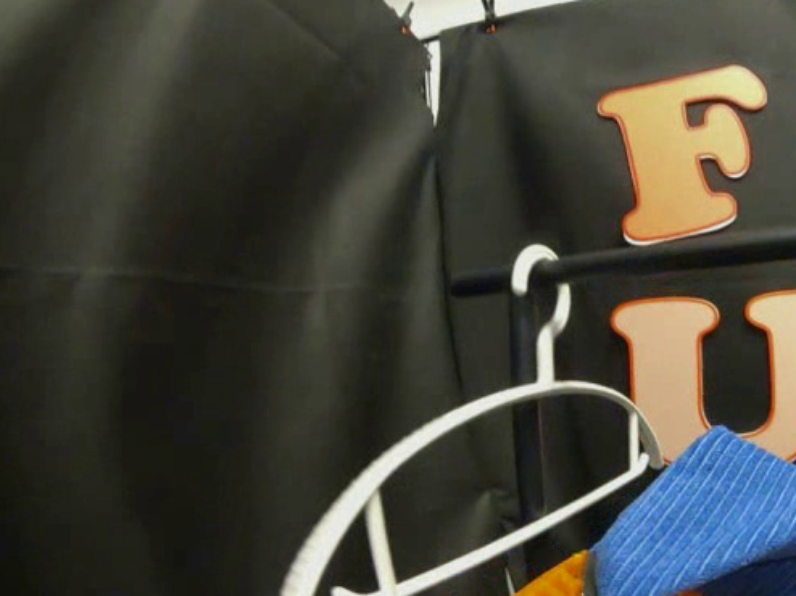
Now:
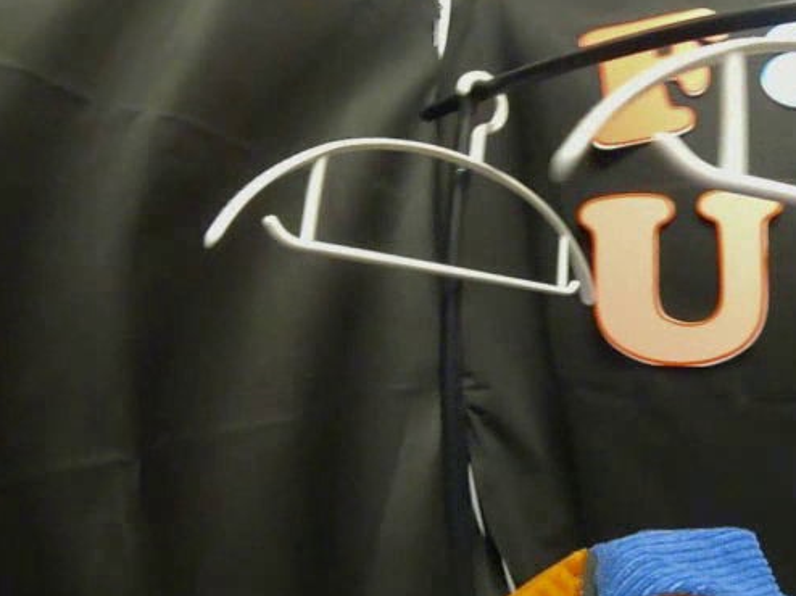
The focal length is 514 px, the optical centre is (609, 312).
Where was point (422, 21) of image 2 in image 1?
[411, 78]
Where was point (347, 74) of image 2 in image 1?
[329, 165]
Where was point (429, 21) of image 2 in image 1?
[418, 76]
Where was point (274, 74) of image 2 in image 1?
[245, 181]
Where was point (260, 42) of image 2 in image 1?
[222, 142]
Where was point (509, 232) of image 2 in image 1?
hidden
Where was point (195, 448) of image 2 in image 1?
out of view
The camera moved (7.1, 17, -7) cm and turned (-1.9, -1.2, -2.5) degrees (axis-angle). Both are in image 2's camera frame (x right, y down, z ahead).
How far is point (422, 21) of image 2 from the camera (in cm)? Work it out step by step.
Match in image 1: (411, 78)
Lens distortion: too large to triangulate
Depth by eye ≈ 92.1 cm
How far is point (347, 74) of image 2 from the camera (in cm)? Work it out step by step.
Match in image 1: (329, 165)
Lens distortion: too large to triangulate
Depth by eye ≈ 67.6 cm
